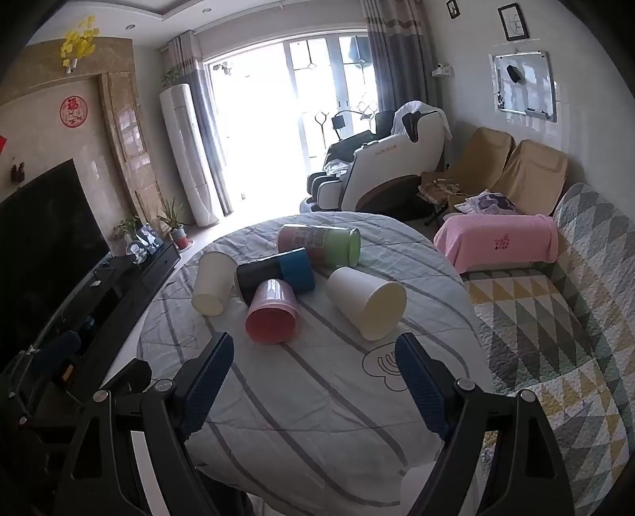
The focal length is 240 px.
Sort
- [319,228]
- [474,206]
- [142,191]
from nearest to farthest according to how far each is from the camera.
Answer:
[319,228] < [474,206] < [142,191]

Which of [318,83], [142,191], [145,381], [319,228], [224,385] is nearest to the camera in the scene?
[145,381]

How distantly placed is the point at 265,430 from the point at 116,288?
1.749 meters

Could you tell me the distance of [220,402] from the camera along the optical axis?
23.7cm

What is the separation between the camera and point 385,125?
1.996m

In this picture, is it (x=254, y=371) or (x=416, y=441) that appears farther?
(x=254, y=371)

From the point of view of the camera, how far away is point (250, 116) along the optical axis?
8.641 ft

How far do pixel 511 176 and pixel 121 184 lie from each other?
3061 millimetres

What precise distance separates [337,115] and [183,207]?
2016mm

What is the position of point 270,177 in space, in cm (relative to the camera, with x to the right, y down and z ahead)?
(-57.9, -128.6, 311.3)

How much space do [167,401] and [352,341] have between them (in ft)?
0.805

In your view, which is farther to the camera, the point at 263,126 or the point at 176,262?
the point at 263,126

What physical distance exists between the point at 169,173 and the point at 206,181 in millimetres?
479

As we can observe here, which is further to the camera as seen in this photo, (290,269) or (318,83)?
(318,83)

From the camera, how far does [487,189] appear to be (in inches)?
48.32

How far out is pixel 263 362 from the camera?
278mm

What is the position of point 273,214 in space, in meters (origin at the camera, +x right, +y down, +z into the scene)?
(-0.433, -0.620, 2.583)

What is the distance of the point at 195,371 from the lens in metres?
0.080

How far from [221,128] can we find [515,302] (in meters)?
3.270

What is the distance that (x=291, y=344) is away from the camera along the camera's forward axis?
11.63 inches

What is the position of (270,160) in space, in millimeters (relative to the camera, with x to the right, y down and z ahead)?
(-572, -1484, 2974)

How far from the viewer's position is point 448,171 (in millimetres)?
1773

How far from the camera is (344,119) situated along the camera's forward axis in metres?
2.026
